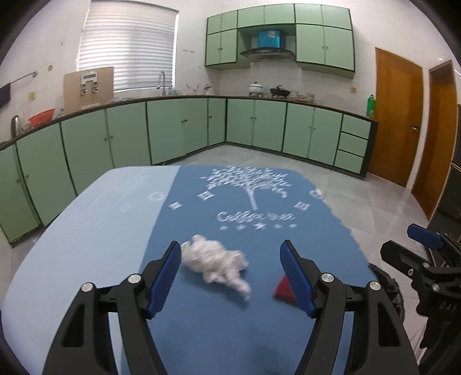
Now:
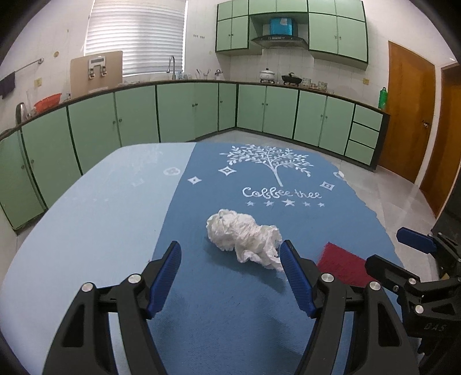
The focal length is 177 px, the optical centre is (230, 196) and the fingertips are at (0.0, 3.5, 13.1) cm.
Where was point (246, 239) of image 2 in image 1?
[211, 263]
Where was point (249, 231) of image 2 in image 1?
[214, 257]
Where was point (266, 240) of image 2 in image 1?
[228, 264]
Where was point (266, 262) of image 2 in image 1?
[228, 283]
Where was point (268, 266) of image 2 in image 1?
[231, 286]
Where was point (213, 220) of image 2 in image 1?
[185, 246]
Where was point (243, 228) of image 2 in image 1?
[208, 254]
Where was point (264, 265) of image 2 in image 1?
[228, 286]
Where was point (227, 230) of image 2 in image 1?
[195, 255]
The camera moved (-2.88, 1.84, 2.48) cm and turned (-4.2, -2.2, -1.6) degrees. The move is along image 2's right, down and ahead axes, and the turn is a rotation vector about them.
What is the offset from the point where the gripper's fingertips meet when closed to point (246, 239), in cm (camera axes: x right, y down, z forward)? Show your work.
Same point in image 1: (211, 263)
Lens distortion: too large to triangulate
Depth ≈ 14.6 cm
Right of the camera = (x - centre x) * depth / focal length = (246 - 230) * 14.6 / 177 = 1.3 cm
Down from the camera = (y - centre y) * depth / focal length = (239 - 196) * 14.6 / 177 = 3.5 cm
Offset = (right, down, depth) - fingertips = (1.3, 3.5, 14.6) - (0.0, 3.5, 13.1) = (1.3, 0.0, 1.5) cm
Between the fingers? maybe
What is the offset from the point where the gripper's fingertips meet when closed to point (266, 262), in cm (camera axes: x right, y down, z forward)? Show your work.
Same point in image 1: (228, 283)
Lens distortion: too large to triangulate
Depth ≈ 14.2 cm
Right of the camera ≈ 3.0 cm
Down from the camera ≈ 5.6 cm
Offset = (right, down, depth) - fingertips = (3.0, 5.6, 14.2) - (0.0, 3.5, 13.1) = (3.0, 2.1, 1.1) cm
Between the fingers? no
